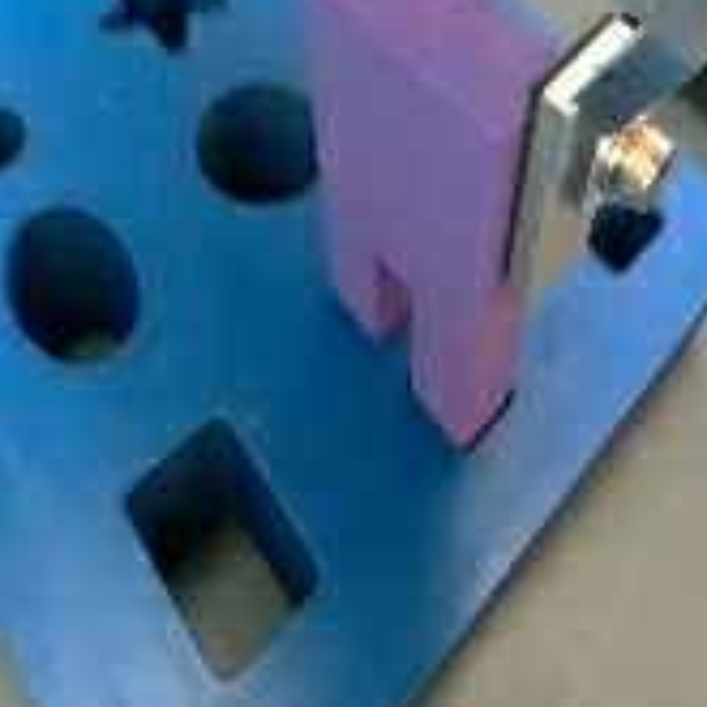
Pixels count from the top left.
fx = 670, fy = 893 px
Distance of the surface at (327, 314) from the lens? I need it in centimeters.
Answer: about 18.9 cm
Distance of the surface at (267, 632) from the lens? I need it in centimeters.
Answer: about 20.2 cm
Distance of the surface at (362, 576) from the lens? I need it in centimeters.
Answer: about 16.0 cm
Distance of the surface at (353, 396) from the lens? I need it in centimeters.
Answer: about 17.9 cm
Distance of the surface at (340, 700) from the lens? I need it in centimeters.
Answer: about 14.8 cm
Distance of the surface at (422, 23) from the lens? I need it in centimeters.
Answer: about 12.1 cm
